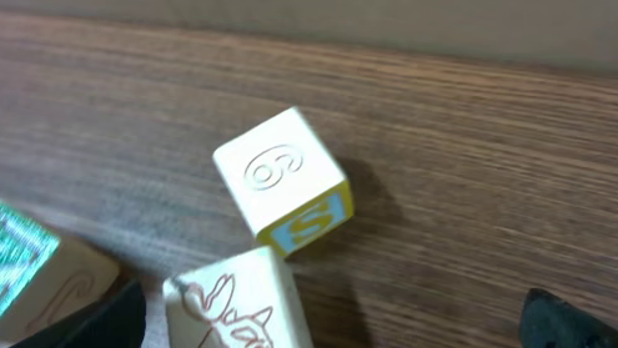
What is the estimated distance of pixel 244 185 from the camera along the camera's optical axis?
12.0 centimetres

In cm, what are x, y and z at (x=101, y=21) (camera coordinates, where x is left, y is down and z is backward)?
(10.6, -7.8, -21.0)

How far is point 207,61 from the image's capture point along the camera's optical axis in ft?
0.610

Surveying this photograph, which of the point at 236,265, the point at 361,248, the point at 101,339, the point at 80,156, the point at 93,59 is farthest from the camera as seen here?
the point at 93,59

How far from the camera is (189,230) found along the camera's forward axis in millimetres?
149

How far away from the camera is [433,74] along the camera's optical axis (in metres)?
0.165

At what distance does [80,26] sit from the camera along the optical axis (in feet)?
0.690

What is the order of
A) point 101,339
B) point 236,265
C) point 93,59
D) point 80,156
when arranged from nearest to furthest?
point 101,339
point 236,265
point 80,156
point 93,59

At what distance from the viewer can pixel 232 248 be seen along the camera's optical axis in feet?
0.468

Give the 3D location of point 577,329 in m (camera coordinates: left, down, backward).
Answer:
(-0.050, 0.029, -0.072)

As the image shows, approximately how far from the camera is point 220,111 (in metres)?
0.172

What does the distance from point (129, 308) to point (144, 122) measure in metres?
0.102

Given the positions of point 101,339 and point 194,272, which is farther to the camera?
point 194,272

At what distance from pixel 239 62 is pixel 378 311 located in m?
0.121

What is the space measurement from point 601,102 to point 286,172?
125mm

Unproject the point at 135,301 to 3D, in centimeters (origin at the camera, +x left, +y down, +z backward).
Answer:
(3.9, 2.9, -9.5)

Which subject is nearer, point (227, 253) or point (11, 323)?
point (11, 323)

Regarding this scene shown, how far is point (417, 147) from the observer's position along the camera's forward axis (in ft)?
0.494

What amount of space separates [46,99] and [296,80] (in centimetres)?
11.6

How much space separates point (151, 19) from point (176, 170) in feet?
0.281

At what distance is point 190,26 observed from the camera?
195mm

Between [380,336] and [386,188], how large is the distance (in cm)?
4.9

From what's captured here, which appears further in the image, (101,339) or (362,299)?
(362,299)
